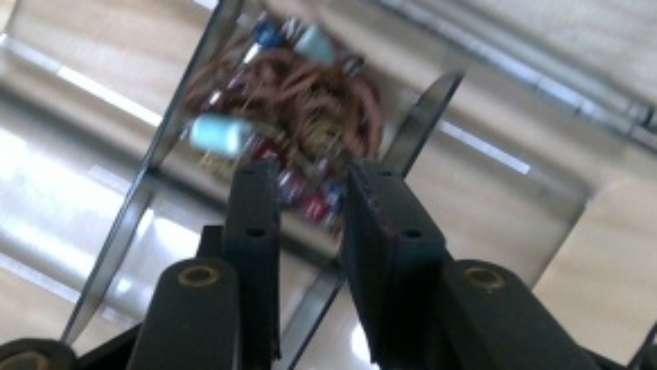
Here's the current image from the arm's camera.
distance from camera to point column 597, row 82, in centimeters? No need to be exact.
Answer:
It's 15 centimeters away.
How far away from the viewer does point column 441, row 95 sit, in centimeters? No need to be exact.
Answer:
Around 15 centimeters.
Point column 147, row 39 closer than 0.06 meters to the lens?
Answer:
Nope.
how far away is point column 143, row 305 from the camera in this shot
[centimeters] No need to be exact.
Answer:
Around 16 centimeters.
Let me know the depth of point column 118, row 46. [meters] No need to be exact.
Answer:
Estimated at 0.14 meters.
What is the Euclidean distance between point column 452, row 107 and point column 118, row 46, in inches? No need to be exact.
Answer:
Just about 4 inches.
